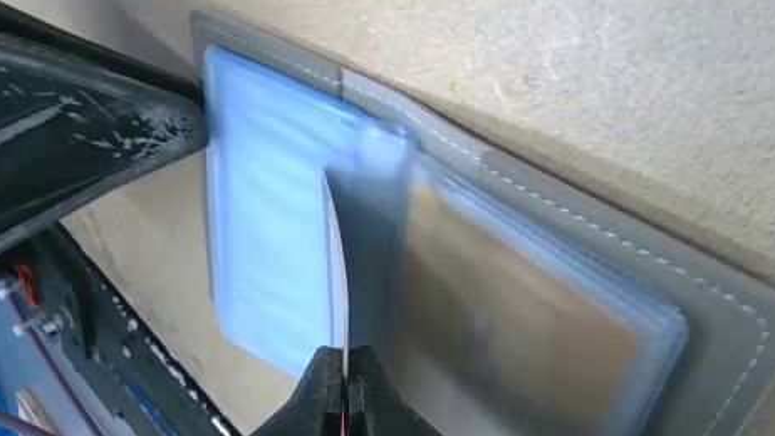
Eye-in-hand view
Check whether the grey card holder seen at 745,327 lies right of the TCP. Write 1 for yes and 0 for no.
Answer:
1
